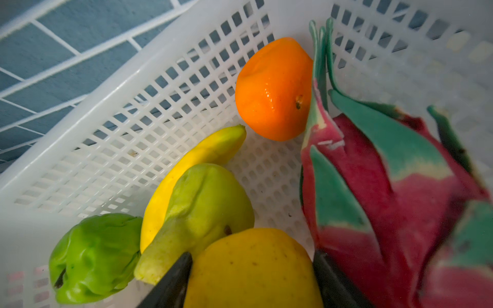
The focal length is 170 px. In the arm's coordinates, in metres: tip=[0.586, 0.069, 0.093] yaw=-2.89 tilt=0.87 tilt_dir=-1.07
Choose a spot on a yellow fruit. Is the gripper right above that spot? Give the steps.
Yellow fruit: at (253, 266)
Spot straight below the gripper: (248, 257)
Gap right in the image ≈ 0.007 m
Gap up in the image ≈ -0.001 m
Image right, in the arm's axes = (cos(yaw), sin(yaw)) = (cos(-2.89), sin(-2.89)) = (-0.969, -0.249)
Image up, in the arm's axes = (-sin(yaw), cos(yaw)) = (0.249, -0.969)
Move = gap right × image right + gap up × image up = 0.007 × (-0.969, -0.249) + (-0.001) × (0.249, -0.969) = (-0.007, -0.001) m
New position = tip + move = (0.586, 0.069) + (-0.007, -0.001) = (0.579, 0.068) m
Length of the move = √((-0.007)² + (-0.001)²) = 0.007 m
Lined up (within 0.02 m)? 0.007 < 0.02, so yes
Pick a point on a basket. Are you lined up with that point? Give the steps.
Basket: at (107, 120)
Spot straight below the gripper: (248, 257)
Gap right in the image ≈ -0.117 m
Gap up in the image ≈ 0.091 m
Image right, in the arm's axes = (cos(yaw), sin(yaw)) = (cos(-2.89), sin(-2.89)) = (-0.969, -0.249)
Image up, in the arm's axes = (-sin(yaw), cos(yaw)) = (0.249, -0.969)
Move = gap right × image right + gap up × image up = -0.117 × (-0.969, -0.249) + 0.091 × (0.249, -0.969) = (0.136, -0.059) m
New position = tip + move = (0.586, 0.069) + (0.136, -0.059) = (0.722, 0.010) m
Length of the move = √(0.136² + (-0.059)²) = 0.148 m
Lined up (within 0.02 m)? 0.148 ≥ 0.02, so no
